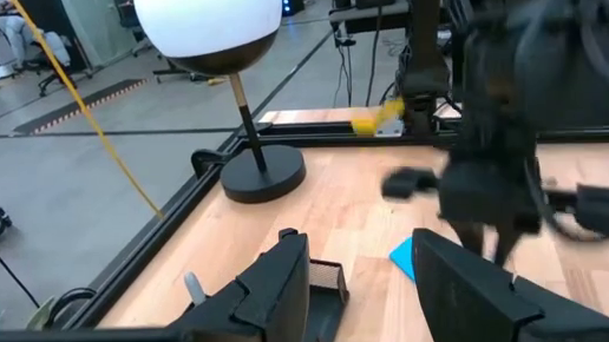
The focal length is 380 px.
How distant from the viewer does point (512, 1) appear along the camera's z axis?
0.26m

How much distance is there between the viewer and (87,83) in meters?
5.45

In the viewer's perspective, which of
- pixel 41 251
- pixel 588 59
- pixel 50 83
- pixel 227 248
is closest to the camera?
pixel 588 59

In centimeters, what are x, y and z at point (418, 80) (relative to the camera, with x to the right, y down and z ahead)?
(18.8, -14.8, 62.1)

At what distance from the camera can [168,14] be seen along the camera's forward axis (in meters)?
0.49

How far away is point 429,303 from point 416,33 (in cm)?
54.5

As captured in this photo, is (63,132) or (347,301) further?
(63,132)

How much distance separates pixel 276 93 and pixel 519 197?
3.54 metres

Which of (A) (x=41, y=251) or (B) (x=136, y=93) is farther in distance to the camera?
(B) (x=136, y=93)

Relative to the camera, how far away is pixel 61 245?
224.1cm

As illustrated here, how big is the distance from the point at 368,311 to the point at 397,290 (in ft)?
0.14

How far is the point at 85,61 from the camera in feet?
18.87

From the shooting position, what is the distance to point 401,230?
0.52 m

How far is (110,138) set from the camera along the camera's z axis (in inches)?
139.62

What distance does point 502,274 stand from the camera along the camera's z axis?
7.3 cm

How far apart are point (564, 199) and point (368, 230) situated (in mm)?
285

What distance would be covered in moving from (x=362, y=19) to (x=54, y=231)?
7.443 ft

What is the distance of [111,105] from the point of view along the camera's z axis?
4395 millimetres

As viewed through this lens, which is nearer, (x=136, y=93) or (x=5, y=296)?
(x=5, y=296)

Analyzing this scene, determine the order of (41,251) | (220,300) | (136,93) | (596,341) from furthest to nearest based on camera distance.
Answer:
(136,93)
(41,251)
(220,300)
(596,341)

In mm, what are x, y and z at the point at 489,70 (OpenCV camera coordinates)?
(118, -65, 239)

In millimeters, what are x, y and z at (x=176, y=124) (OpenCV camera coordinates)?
(-1153, -420, 3517)

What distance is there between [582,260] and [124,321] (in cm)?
55.4
